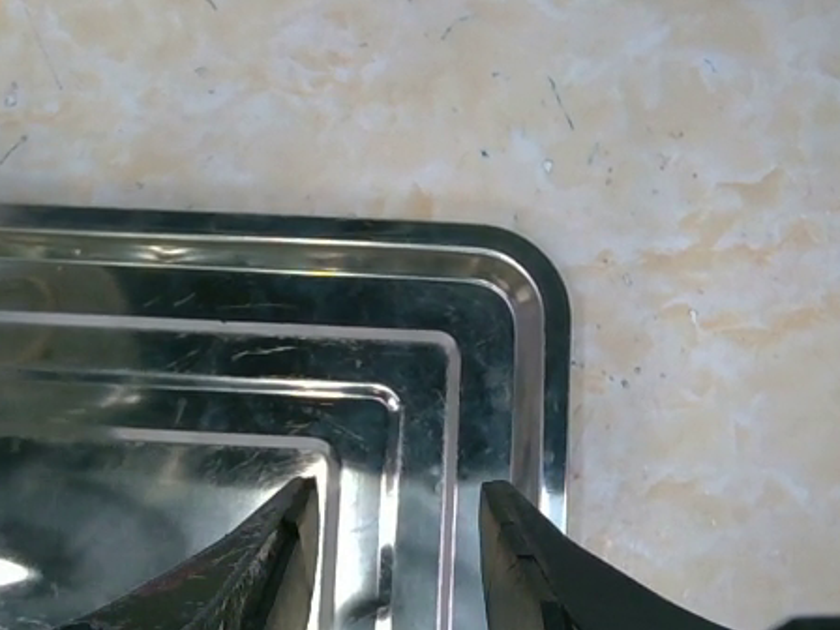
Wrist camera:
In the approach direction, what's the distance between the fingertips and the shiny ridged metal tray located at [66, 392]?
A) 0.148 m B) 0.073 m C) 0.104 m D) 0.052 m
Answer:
C) 0.104 m
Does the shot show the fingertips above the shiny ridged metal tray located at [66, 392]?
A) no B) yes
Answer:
A) no
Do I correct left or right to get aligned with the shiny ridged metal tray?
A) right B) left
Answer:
B) left
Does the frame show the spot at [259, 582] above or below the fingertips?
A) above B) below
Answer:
B) below
